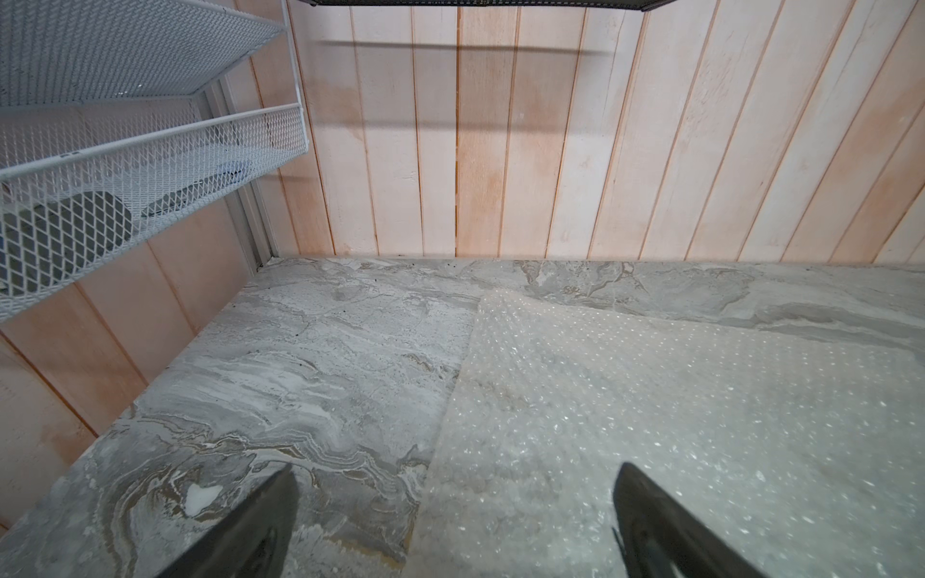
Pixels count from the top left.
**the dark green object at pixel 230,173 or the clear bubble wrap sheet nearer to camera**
clear bubble wrap sheet

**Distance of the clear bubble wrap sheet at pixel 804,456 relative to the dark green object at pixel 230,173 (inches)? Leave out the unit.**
18.9

